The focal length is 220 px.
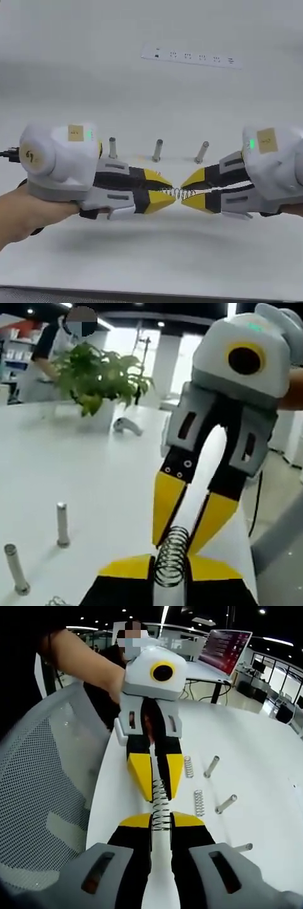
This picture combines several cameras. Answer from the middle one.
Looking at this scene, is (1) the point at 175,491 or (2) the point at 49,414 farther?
(2) the point at 49,414

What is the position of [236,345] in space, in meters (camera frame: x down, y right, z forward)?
(-0.070, 0.053, 0.122)

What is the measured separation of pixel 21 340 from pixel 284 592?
17.924 feet

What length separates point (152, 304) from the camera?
13.095 feet

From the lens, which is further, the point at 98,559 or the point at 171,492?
the point at 98,559

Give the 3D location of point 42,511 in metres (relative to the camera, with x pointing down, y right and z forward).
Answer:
(0.083, -0.163, 0.293)

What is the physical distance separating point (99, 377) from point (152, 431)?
34.9 cm

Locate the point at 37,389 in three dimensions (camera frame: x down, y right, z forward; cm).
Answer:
(-42.4, -77.0, 129.4)

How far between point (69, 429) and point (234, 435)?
719mm

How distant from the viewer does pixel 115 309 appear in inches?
174.27

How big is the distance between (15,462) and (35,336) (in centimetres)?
529.3

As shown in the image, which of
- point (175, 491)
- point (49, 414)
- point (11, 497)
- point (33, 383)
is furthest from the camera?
point (33, 383)

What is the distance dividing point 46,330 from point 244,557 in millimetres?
1541

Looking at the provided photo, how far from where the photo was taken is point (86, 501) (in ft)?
1.13

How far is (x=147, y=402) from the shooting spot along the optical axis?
4.62 m

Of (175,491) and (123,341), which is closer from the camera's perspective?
(175,491)

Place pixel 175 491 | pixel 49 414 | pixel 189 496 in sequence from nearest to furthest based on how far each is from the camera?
pixel 175 491, pixel 189 496, pixel 49 414

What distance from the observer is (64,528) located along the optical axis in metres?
0.23

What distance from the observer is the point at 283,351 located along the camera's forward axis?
0.12 m

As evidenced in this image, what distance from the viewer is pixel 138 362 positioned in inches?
31.74

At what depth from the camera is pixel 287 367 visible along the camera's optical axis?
0.13 metres

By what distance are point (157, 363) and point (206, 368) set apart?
5.26 m

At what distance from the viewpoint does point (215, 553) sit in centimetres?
26.8
